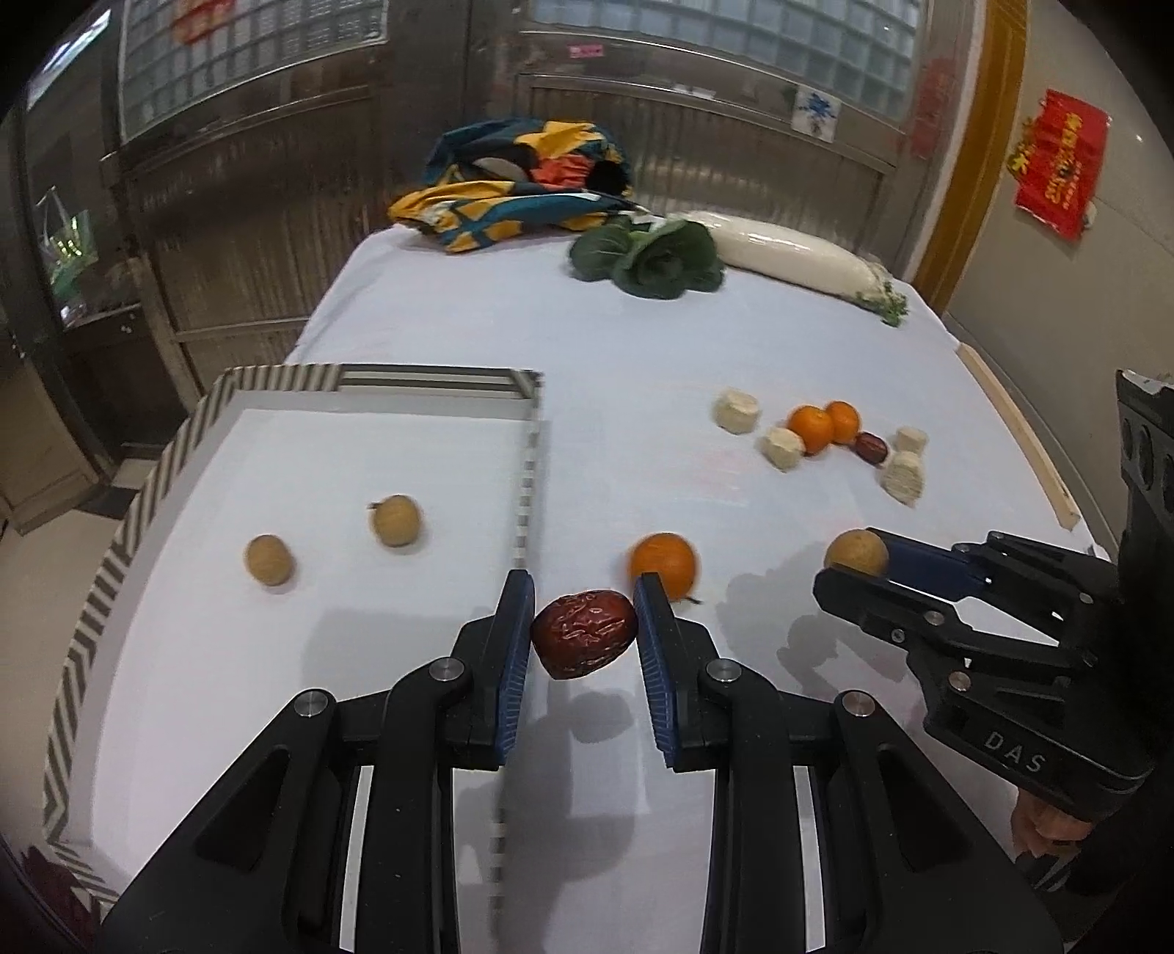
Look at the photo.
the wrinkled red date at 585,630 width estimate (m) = 0.027
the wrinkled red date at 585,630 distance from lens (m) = 0.108
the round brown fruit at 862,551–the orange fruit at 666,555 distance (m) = 0.081
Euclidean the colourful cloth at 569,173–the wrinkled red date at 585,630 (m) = 0.578
